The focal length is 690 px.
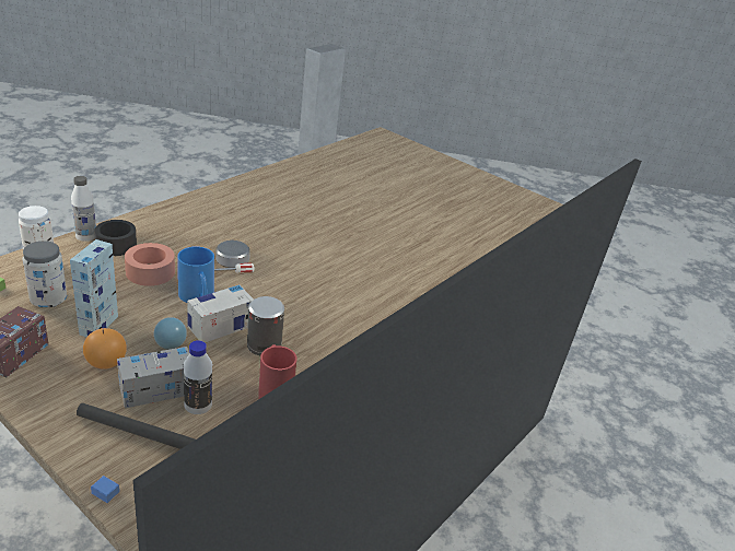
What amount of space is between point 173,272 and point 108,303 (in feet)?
0.746

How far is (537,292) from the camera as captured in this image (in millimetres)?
1845

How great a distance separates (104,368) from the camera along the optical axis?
1.340 meters

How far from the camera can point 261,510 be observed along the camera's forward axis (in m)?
1.166

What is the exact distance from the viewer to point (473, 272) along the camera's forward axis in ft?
4.681

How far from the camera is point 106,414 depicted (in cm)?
122.3

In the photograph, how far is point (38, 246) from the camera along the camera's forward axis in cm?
144.5

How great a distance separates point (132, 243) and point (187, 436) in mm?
669

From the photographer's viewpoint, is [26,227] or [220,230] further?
[220,230]

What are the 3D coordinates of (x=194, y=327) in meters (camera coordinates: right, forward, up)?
(-0.372, 1.466, -0.112)

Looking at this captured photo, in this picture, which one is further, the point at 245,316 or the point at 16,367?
the point at 245,316

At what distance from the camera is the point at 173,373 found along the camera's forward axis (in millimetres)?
1278

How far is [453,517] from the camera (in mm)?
2204

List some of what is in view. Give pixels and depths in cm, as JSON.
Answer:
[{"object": "box", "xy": [152, 376], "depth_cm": 126.1}, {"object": "bottle", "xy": [83, 210], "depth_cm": 167.4}]

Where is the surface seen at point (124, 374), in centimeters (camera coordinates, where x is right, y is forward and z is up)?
(-44.7, 124.8, -18.2)

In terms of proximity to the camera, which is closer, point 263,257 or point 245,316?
point 245,316

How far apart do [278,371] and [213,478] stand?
0.307 metres

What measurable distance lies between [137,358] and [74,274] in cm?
21.8
